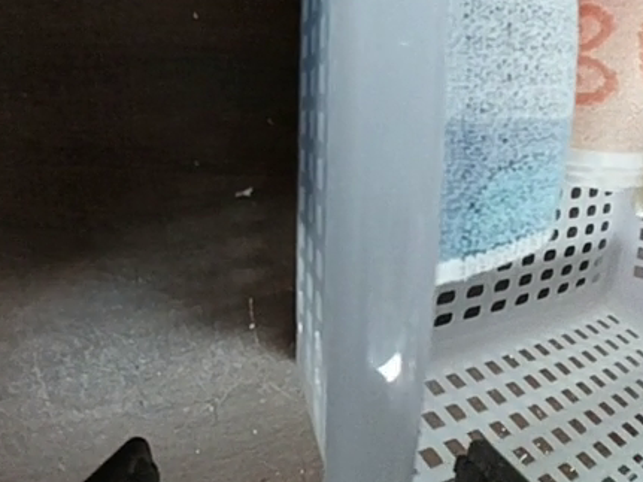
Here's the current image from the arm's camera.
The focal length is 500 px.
less depth (pixel column 515, row 63 vs pixel column 130, row 378) ... pixel column 515, row 63
distance between pixel column 515, row 63 and pixel column 90, row 3 (inches) ... 4
camera range to pixel column 543, row 126 (inches) ... 4
depth of pixel column 305, row 421 (inches) ... 7
pixel column 194, row 232 compared to pixel column 507, row 163, nearer ... pixel column 507, row 163
measured distance pixel column 543, row 126 to pixel column 194, row 232 (inches) ... 4
true distance pixel column 507, row 163 to pixel column 305, row 421 (inches) ... 5
